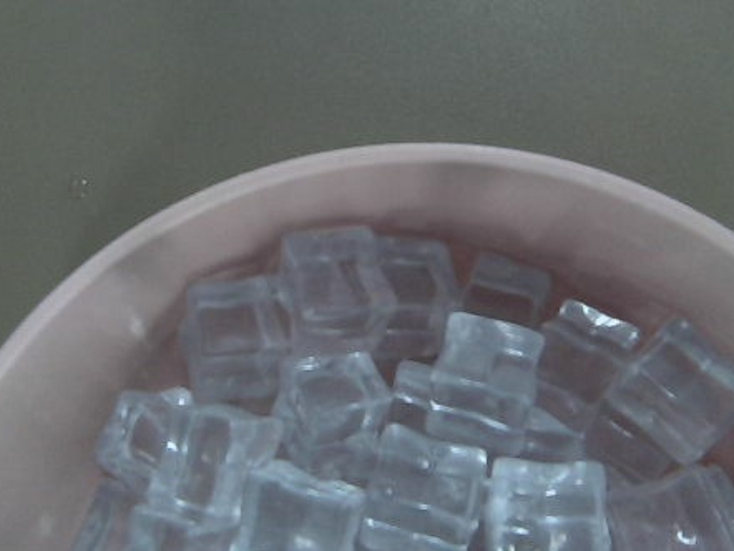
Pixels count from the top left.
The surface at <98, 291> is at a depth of 0.150 m.
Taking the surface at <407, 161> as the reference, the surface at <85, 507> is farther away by 0.048 m.
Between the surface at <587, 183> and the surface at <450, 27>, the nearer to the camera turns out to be the surface at <587, 183>.
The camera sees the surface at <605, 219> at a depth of 0.151 m.
